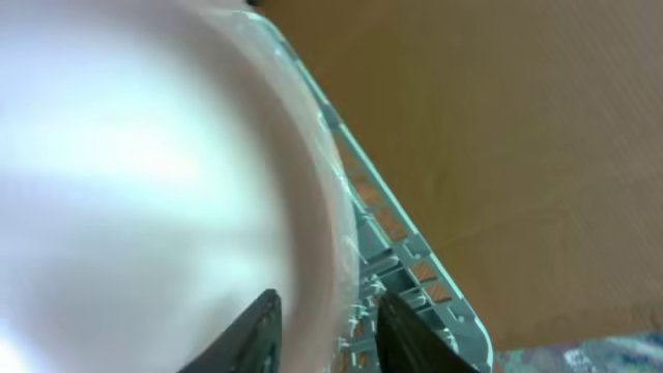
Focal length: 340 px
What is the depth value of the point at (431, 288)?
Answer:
Approximately 41.4 centimeters.
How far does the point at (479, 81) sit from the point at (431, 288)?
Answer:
Straight line: 29.6 centimeters.
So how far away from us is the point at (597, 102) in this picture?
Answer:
The camera is 41.6 centimeters from the point at (597, 102).
